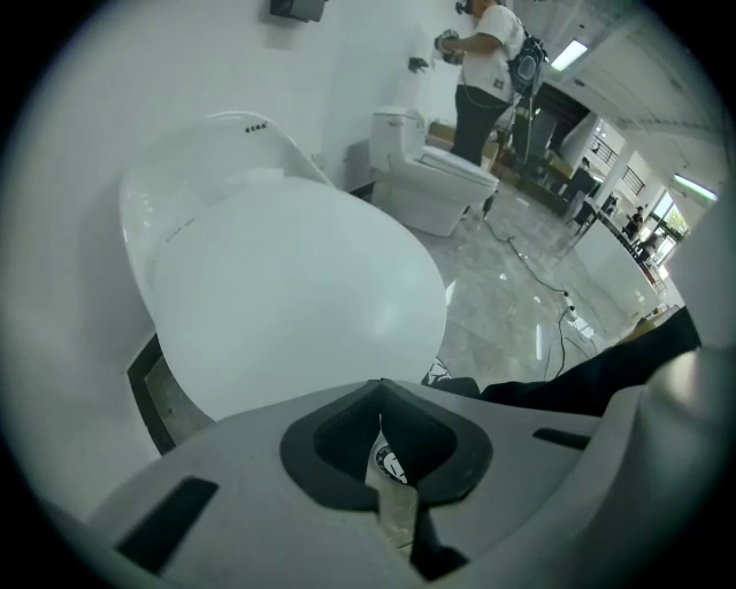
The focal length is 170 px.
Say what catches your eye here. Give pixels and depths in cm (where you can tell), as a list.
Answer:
- shoe (435,376): 46.9 cm
- lid (300,292)

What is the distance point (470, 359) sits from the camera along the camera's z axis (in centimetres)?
60.4

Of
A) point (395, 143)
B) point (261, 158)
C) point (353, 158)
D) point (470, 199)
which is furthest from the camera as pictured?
point (353, 158)

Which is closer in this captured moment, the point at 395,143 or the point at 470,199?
the point at 395,143

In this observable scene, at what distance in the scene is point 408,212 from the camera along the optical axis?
1004 millimetres

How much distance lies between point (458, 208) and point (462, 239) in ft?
0.800

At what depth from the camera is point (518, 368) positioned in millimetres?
588

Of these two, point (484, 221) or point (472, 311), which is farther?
point (484, 221)

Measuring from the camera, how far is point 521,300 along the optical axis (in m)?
0.823

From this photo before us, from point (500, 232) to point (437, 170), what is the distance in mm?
955

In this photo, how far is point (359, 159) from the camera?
0.973 m

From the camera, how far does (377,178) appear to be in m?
0.937

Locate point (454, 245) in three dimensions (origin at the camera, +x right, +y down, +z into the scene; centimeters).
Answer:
(51.0, -31.7, 102.4)

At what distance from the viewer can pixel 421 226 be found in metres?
1.041

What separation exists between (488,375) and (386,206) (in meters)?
1.047

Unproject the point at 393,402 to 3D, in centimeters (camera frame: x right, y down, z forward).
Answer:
(1.1, 6.2, 9.2)

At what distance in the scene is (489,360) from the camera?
0.605 m

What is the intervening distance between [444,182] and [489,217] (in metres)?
1.006
